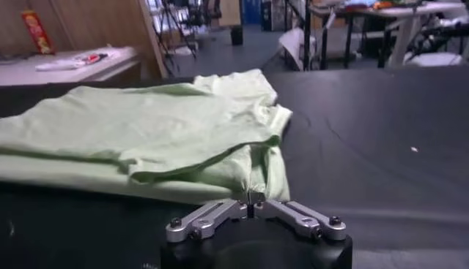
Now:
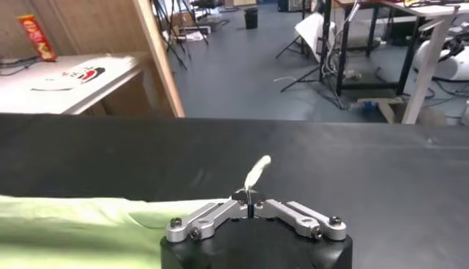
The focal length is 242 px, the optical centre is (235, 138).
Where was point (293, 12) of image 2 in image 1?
[276, 31]
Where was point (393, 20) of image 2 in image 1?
[366, 35]
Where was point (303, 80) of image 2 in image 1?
hidden
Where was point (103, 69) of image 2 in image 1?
[106, 55]
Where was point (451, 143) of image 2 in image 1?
[409, 74]
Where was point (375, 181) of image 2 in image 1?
[351, 95]
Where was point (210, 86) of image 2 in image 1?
hidden
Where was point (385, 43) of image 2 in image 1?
[360, 55]
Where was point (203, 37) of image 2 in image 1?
[191, 52]
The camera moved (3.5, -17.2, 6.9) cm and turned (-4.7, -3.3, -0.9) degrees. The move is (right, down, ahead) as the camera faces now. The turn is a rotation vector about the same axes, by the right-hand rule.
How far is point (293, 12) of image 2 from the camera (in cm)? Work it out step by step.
Match in image 1: (276, 31)
Lens distortion: small
Corrected for the turn = (276, 31) rotated by (4.7, 3.3, 0.9) degrees = (294, 6)
Shift in y = 6 − 12 = -6 px, too small to triangulate
Depth by eye ≈ 550.7 cm
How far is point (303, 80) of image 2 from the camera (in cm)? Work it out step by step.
Match in image 1: hidden, so can't triangulate
Depth by eye ≈ 249.7 cm
